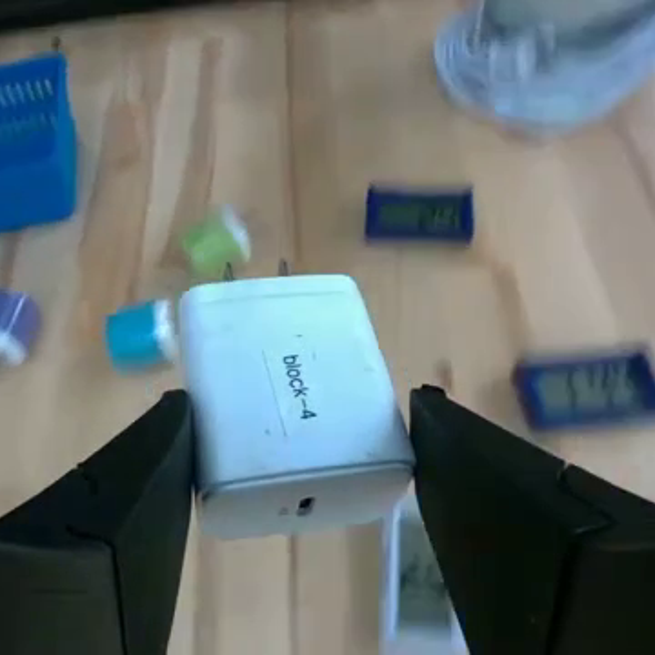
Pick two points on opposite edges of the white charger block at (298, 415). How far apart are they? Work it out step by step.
Actual size ≈ 4.8 cm
Edges: (283, 277), (311, 528)
Apparent size = √((311 - 283)² + (528 - 277)²) = 253 px
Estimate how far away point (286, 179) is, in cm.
39.5
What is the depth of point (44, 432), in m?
0.32
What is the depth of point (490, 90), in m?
0.39
